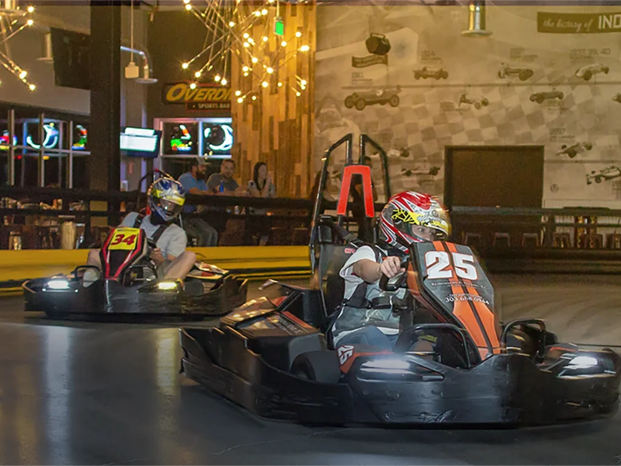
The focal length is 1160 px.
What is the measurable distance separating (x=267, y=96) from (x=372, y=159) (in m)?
2.39

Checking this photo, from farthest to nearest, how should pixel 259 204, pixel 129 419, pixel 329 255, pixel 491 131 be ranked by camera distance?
pixel 491 131 > pixel 259 204 > pixel 329 255 > pixel 129 419

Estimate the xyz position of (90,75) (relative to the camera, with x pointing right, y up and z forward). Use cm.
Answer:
(-290, 207, 1511)

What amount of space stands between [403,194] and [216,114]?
25.0 meters

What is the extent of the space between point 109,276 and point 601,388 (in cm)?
527

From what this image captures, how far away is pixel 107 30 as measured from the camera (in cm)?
1479

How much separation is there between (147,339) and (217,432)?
3.41 metres

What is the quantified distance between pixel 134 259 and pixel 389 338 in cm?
426

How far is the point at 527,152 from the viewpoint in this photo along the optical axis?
2199cm

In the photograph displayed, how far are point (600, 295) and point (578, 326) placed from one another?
376 cm

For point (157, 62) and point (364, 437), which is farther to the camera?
point (157, 62)

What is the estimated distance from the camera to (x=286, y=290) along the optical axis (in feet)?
20.7

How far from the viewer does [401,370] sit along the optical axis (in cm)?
474

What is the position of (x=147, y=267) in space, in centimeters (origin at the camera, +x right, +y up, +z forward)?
(-134, -28, 946)

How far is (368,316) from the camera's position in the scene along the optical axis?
5775 millimetres

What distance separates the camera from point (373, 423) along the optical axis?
4970 mm

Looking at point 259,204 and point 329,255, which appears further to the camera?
point 259,204

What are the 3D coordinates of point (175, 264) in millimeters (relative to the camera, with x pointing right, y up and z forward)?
(-1116, -264, 9556)

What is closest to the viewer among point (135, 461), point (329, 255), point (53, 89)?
point (135, 461)

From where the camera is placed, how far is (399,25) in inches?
872

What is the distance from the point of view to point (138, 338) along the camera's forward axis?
8.17 m

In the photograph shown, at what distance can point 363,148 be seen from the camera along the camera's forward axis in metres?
7.12

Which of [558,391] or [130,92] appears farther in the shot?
[130,92]
